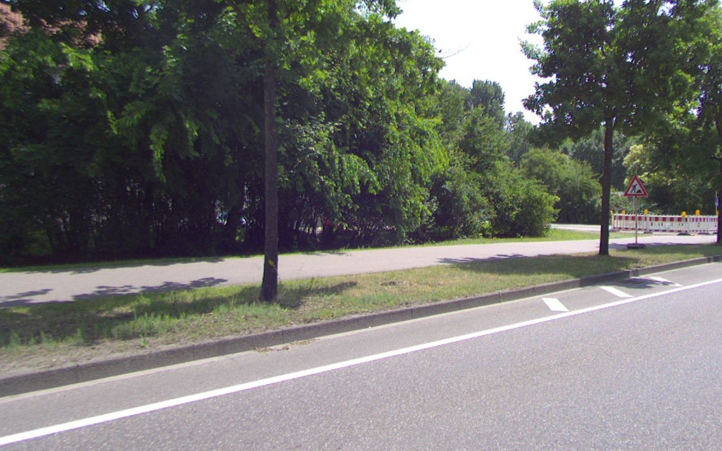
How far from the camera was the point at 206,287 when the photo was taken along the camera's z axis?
323 inches

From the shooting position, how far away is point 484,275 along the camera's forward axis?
1019 cm

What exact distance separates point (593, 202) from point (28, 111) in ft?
147

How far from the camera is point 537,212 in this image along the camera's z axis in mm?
25829

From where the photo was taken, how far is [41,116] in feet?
40.1

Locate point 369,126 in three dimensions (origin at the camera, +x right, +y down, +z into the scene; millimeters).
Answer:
(296, -3254, 17933)

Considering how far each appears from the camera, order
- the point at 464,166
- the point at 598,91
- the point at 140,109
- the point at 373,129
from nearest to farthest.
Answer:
the point at 140,109 → the point at 598,91 → the point at 373,129 → the point at 464,166

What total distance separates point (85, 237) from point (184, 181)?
3747mm

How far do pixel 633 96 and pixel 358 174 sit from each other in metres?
7.17

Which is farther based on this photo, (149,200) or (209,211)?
(209,211)

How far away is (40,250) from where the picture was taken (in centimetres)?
1724

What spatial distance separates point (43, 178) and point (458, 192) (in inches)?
592

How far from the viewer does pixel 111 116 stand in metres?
11.7

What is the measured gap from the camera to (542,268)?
11302 mm

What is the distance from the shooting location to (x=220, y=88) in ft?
39.8

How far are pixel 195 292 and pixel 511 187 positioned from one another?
19745 mm

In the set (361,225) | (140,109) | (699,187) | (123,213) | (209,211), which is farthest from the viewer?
(699,187)

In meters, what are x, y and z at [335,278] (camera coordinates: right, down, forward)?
(-0.44, 0.90, 9.46)

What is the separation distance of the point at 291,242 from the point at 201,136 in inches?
342

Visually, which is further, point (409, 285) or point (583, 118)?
point (583, 118)

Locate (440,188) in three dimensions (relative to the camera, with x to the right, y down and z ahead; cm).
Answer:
(365, -164, 2398)

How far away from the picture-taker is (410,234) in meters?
21.6
